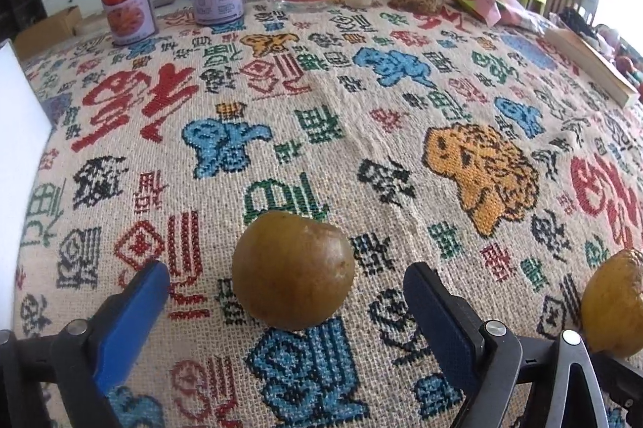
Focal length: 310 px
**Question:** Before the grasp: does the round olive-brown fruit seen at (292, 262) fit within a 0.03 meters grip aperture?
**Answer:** no

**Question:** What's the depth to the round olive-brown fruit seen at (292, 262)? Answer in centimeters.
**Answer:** 9.9

